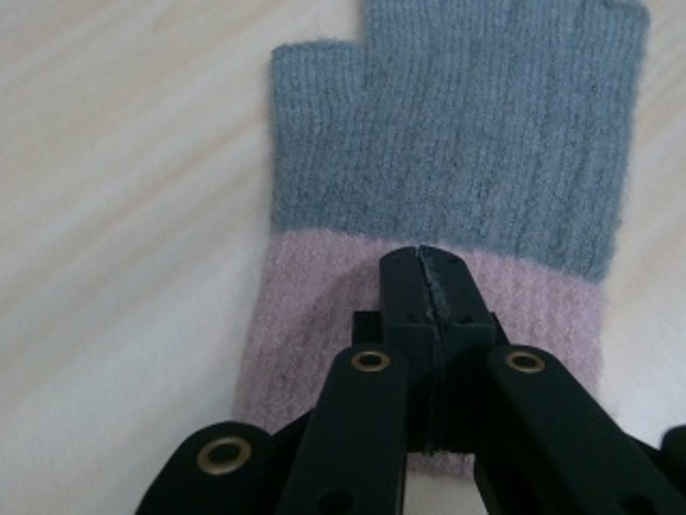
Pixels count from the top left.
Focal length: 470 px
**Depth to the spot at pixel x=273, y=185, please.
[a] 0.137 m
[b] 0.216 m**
[a] 0.137 m

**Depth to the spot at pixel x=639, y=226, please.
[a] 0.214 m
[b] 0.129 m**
[b] 0.129 m

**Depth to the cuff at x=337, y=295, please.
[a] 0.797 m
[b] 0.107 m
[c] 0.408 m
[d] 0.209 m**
[b] 0.107 m

